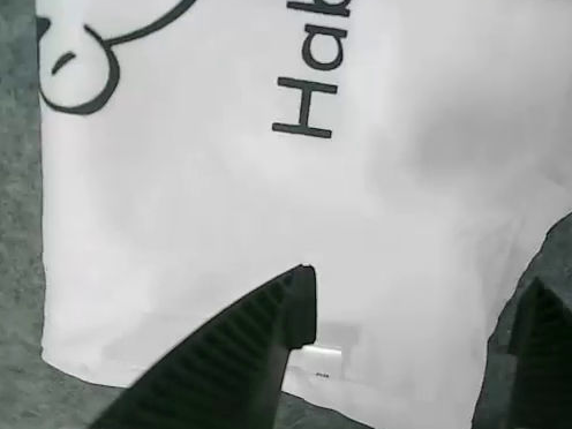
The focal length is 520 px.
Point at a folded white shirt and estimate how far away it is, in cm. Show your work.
Pixel: (318, 141)
Endpoints: (42, 120), (545, 237)
Span in the image = √((545 - 42)² + (237 - 120)²) = 516 px
True span ≈ 18.0 cm
Depth = focal length × true span / span in the image = 520 × 18.0 / 516 = 18.1 cm
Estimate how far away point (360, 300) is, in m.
0.202
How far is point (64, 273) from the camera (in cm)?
19.1
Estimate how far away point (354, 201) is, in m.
0.185
